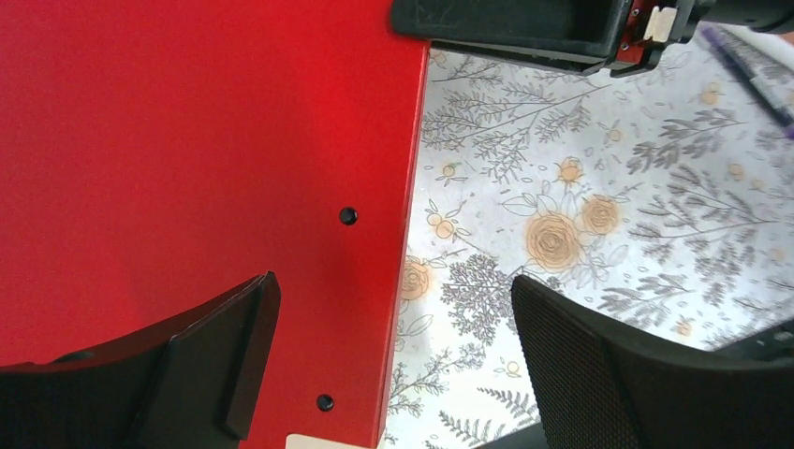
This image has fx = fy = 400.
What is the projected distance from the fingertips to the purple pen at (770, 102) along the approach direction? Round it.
20 centimeters.

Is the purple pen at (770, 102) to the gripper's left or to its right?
Right.

